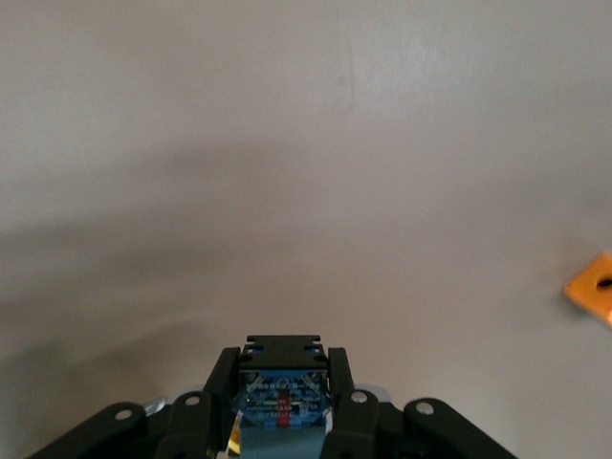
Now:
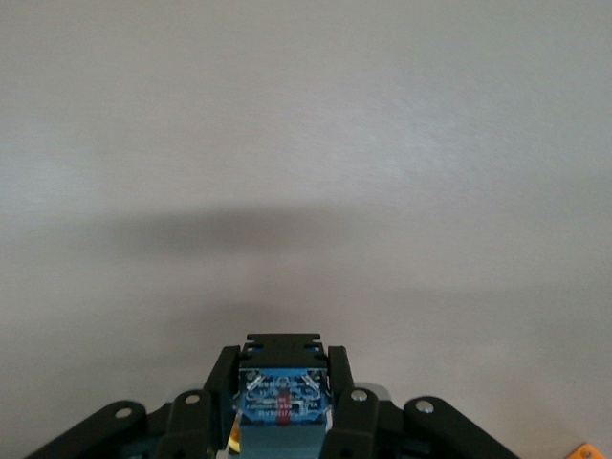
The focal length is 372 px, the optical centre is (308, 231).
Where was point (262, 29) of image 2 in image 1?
[450, 30]
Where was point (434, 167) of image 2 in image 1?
[540, 106]
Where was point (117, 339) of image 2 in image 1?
[360, 219]
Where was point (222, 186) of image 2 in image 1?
[423, 126]
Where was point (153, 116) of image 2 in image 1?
[386, 86]
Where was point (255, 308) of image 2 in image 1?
[438, 194]
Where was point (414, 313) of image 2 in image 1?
[523, 189]
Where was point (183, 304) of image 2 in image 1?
[398, 195]
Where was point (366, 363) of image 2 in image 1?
[496, 219]
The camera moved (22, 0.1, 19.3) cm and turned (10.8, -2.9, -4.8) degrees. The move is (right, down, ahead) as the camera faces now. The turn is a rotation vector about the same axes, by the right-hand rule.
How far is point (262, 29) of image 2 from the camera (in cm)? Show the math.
Match in image 1: (450, 30)
Lens distortion: small
Without the rotation = (450, 30) rotated by (-10.8, 2.9, 4.8) degrees = (473, 122)
Parallax in x = 473 - 262 = 211 px
Pixels from centre = 473 - 308 = 165 px
Depth = (focal length × move right - pixels from centre × move ahead) / parallax = (372 × 22 - 165 × 19.3) / 211 = (8184 - 3184.5) / 211 = 4999.5 / 211 = 23.7 cm
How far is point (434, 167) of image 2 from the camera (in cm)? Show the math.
Match in image 1: (540, 106)
Lens distortion: small
Without the rotation = (540, 106) rotated by (-10.8, 2.9, 4.8) degrees = (564, 197)
Parallax in x = 564 - 434 = 130 px
Pixels from centre = 564 - 308 = 256 px
Depth = (focal length × move right - pixels from centre × move ahead) / parallax = (372 × 22 - 256 × 19.3) / 130 = (8184 - 4940.8) / 130 = 3243.2 / 130 = 24.9 cm
